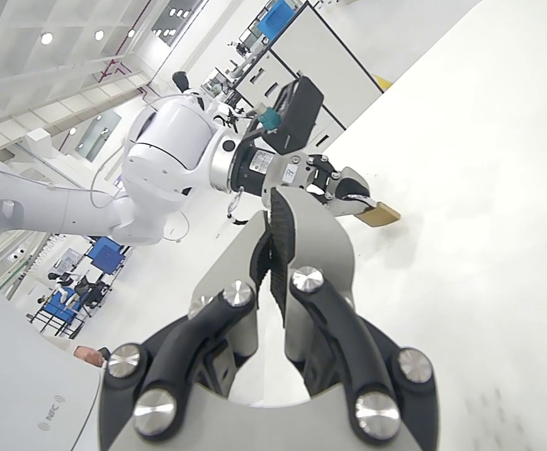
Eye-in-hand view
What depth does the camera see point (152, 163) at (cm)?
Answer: Approximately 34.1 centimeters.
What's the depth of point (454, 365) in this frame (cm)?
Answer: Maybe 22.5 centimeters.
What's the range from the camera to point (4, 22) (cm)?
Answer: I'd say 310.7 centimeters.
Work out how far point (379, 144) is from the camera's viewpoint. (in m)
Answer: It's about 0.508 meters away.
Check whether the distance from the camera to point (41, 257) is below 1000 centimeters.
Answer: yep
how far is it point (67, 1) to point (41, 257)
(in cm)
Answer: Estimated: 384.6 centimeters.
